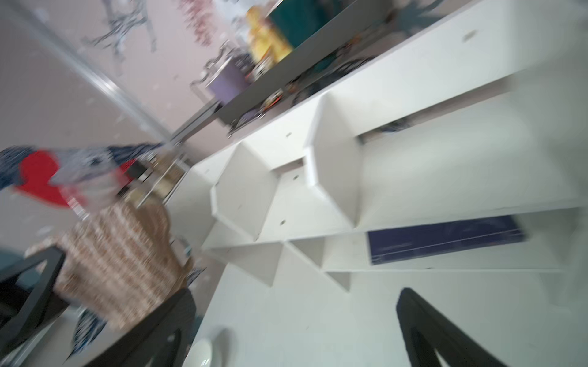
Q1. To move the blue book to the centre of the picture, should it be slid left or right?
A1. left

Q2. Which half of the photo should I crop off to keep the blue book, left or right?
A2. left

